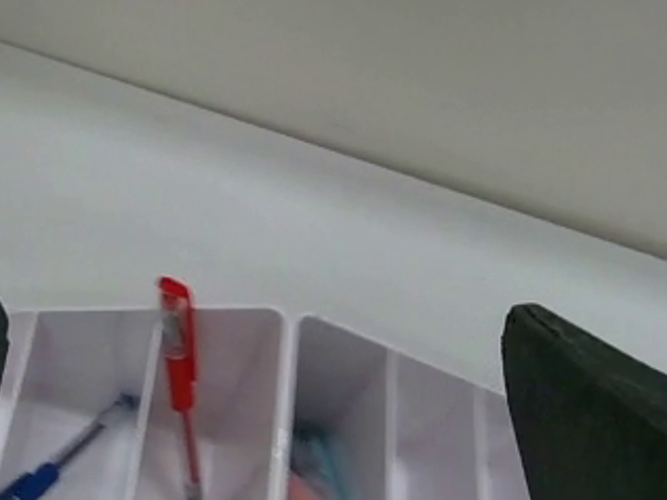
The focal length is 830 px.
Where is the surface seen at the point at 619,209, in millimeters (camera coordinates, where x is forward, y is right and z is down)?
(538, 182, -27)

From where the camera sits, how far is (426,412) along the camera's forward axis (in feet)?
1.30

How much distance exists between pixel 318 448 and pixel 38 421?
0.443ft

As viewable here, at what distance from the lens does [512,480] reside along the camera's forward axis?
45.7 cm

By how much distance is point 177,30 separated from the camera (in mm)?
464

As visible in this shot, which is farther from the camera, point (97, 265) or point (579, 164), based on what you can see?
point (579, 164)

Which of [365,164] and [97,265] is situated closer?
[97,265]

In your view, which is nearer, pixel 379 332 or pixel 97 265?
pixel 97 265

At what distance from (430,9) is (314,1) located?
61 mm

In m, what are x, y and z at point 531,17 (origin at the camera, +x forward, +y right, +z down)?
(0.419, 0.100, -0.118)

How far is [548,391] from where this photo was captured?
128 mm

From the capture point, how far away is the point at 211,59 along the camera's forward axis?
0.48 meters

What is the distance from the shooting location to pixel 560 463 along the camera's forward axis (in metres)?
0.12

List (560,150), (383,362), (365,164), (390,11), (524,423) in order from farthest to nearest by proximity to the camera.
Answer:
(365,164)
(560,150)
(390,11)
(383,362)
(524,423)

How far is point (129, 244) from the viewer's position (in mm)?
458

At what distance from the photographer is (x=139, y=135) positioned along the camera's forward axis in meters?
0.49

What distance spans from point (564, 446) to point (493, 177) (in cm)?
42.2

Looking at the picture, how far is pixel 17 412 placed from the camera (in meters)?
0.33

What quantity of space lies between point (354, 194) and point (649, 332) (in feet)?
0.68

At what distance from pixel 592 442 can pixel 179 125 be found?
430 millimetres

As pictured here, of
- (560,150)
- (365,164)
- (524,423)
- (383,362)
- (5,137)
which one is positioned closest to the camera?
(524,423)

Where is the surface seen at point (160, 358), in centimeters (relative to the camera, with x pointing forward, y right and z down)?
(32.4, -6.9, 4.3)

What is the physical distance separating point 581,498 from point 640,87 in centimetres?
37.8
